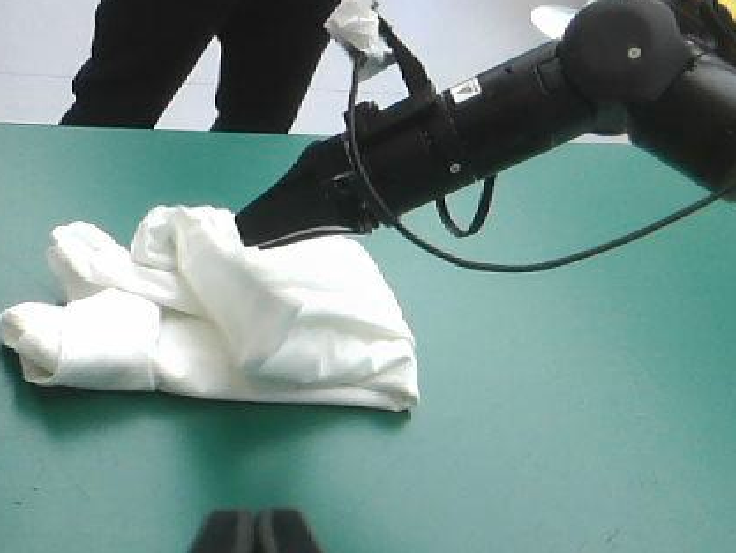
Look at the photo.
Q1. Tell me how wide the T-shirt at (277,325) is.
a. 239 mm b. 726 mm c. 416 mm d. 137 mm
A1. d

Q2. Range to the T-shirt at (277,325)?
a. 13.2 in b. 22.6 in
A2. b

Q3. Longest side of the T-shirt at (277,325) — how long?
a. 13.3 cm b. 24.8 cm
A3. b

